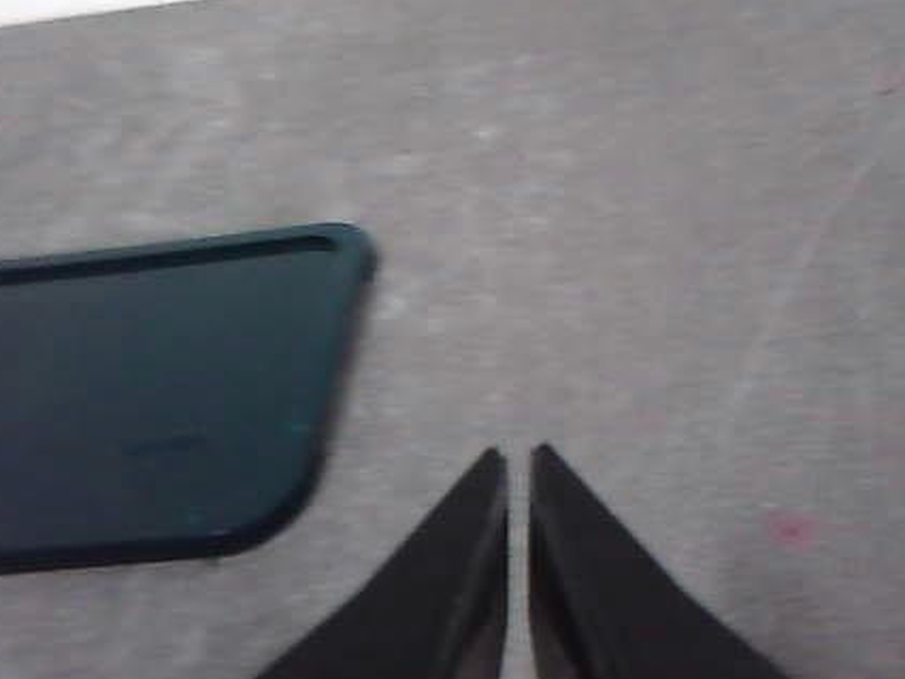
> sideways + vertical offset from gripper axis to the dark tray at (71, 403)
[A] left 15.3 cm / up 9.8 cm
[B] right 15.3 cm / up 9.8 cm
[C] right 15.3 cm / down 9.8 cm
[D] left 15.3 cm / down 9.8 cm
D
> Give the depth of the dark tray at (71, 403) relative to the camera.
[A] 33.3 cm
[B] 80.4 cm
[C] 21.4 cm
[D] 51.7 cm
A
